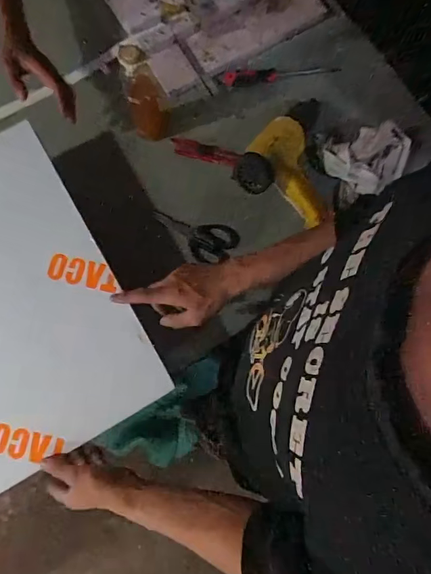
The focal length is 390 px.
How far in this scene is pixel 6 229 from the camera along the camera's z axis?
2.592 ft

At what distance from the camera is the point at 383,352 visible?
23.2cm

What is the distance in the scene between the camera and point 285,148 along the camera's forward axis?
25.73 inches

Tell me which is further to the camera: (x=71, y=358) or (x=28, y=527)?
(x=28, y=527)

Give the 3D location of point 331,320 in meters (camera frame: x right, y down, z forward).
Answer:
(0.086, 0.025, 0.287)

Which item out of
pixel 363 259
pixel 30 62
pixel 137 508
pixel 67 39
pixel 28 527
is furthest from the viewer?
pixel 28 527

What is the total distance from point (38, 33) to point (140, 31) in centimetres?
29.1

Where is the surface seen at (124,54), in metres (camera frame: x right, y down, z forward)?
(-0.134, -0.342, 0.570)

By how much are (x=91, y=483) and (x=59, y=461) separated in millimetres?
74

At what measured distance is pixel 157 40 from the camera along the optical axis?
2.443ft

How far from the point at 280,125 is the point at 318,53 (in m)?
0.261

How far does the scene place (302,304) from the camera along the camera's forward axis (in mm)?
364

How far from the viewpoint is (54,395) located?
34.86 inches

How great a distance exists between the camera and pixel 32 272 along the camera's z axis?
2.793 ft

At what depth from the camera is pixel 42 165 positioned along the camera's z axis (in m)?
0.740

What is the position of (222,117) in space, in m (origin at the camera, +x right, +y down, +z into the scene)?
(0.015, -0.330, 0.758)

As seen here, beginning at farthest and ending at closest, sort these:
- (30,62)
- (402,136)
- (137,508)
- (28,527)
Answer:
(28,527), (402,136), (30,62), (137,508)

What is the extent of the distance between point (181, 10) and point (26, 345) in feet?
2.517

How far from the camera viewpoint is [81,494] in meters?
0.510

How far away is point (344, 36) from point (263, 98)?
0.215 meters

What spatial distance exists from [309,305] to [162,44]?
657 millimetres

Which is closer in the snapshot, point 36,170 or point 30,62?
point 30,62

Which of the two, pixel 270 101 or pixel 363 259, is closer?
pixel 363 259
